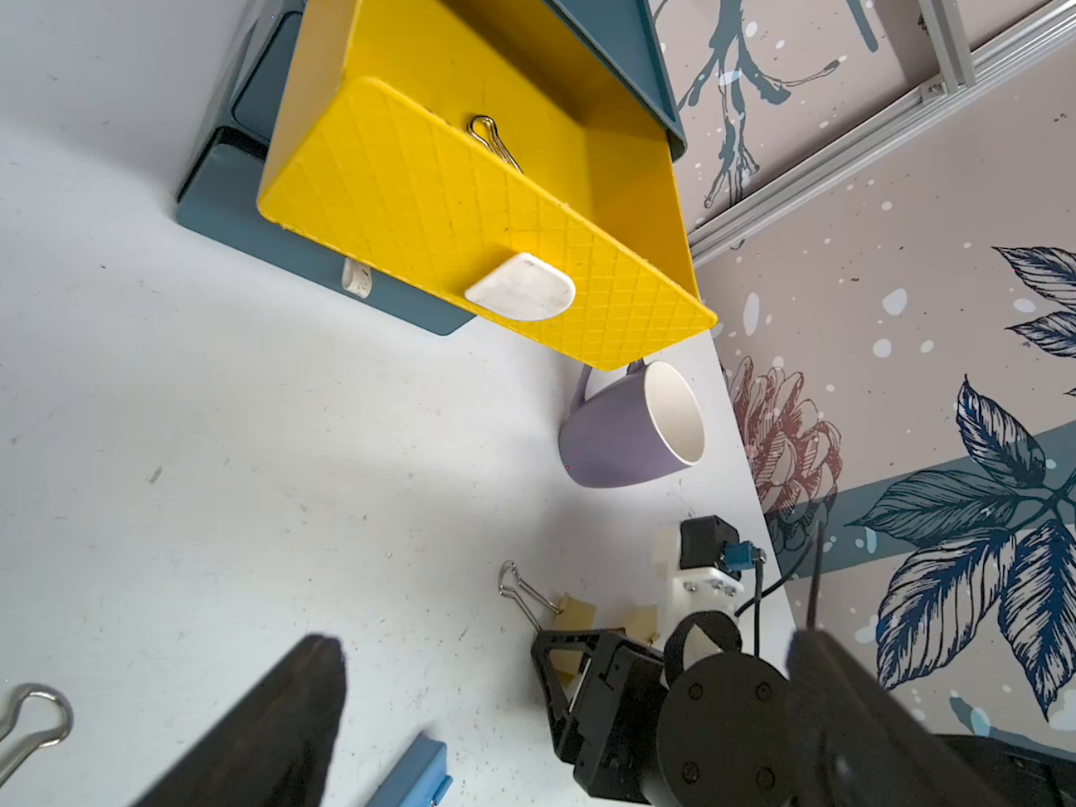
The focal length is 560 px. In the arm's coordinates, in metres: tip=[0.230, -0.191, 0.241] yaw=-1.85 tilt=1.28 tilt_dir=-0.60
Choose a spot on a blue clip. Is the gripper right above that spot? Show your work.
Blue clip: pixel (408, 781)
Going straight down, the gripper lands at: (132, 743)
Gap right in the image ≈ 0.121 m
Gap up in the image ≈ -0.008 m
Image right, in the arm's axes = (cos(yaw), sin(yaw)) = (cos(-1.85), sin(-1.85)) = (-0.276, -0.961)
Image up, in the arm's axes = (-sin(yaw), cos(yaw)) = (0.961, -0.276)
Move = gap right * image right + gap up * image up = 0.121 * (-0.276, -0.961) + (-0.008) * (0.961, -0.276) = (-0.041, -0.114) m
Goal = tip + move = (0.230, -0.191) + (-0.041, -0.114) = (0.189, -0.305) m
Distance to move = sqrt((-0.041)^2 + (-0.114)^2) = 0.121 m
Lined up (within 0.02 m)? 0.121 >= 0.02, so no
